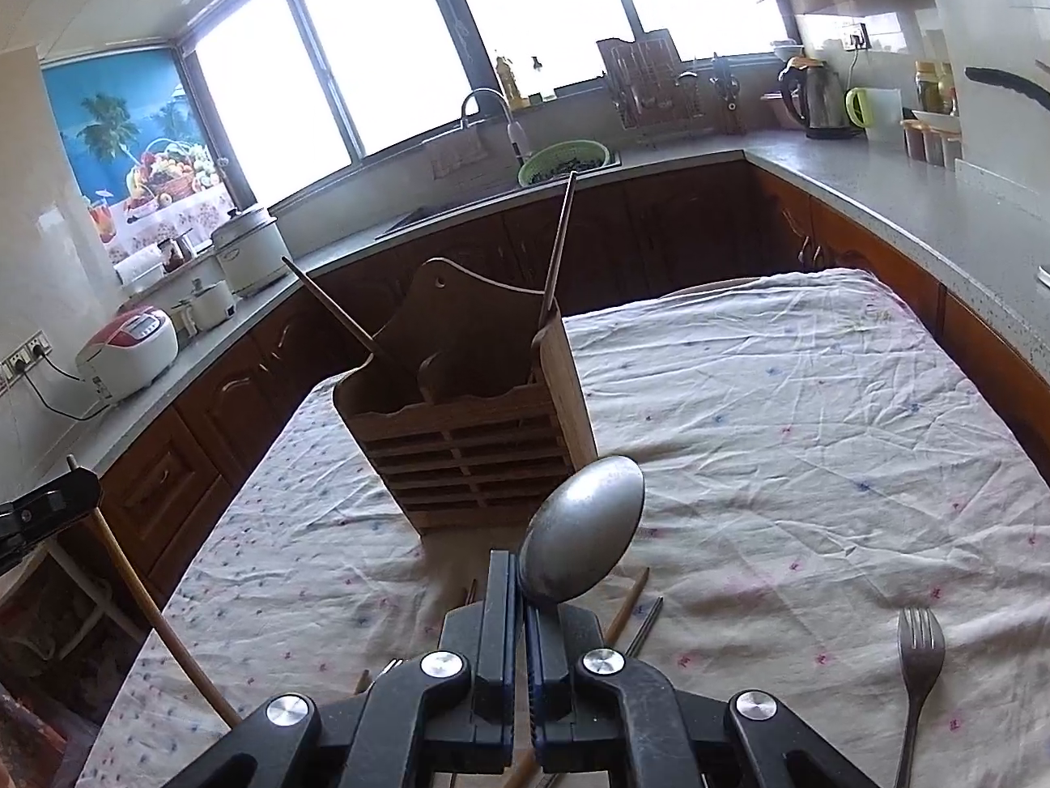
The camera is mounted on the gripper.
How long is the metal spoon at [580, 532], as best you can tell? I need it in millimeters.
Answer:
37 mm.
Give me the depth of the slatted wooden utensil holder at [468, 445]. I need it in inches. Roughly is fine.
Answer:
12 in.
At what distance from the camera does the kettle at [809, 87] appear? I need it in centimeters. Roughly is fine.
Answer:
94 cm.
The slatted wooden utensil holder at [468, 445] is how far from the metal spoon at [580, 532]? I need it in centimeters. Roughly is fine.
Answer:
22 cm.
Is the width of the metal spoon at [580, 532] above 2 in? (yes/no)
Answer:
No.
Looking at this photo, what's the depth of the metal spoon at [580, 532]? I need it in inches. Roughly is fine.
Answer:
4 in.
